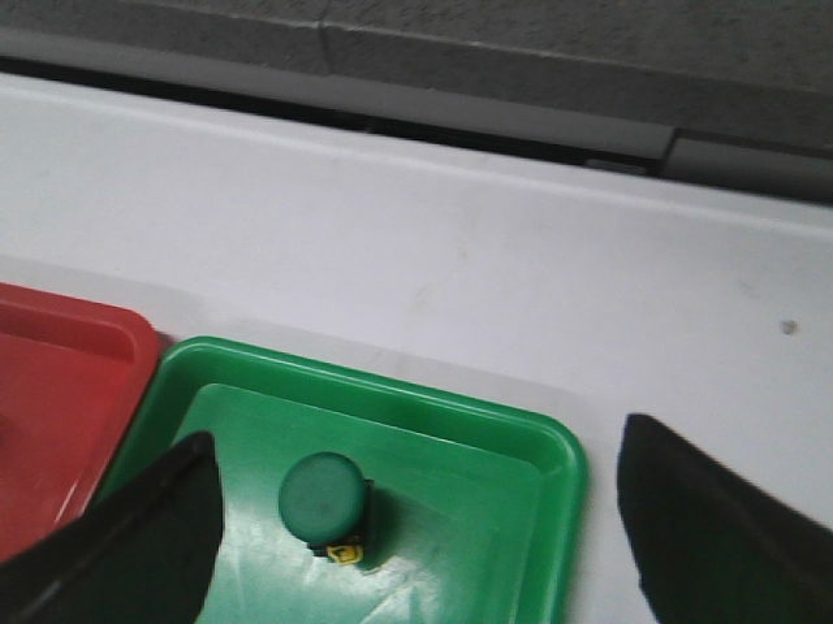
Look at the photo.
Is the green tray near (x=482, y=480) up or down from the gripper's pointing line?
down

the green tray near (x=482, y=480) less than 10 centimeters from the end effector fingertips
no

